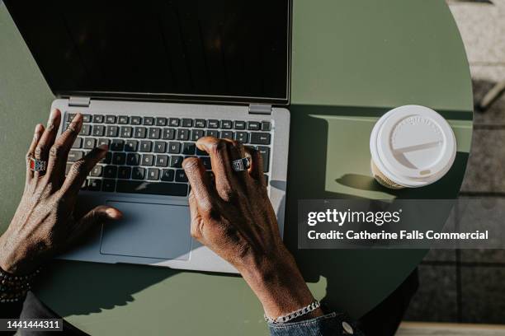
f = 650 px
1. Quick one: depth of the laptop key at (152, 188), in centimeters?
Approx. 80.2cm
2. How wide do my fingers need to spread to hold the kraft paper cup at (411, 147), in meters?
Approx. 0.093m
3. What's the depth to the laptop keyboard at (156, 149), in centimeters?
Approx. 81.1cm
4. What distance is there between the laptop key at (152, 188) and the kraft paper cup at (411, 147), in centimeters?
Approx. 31.4cm
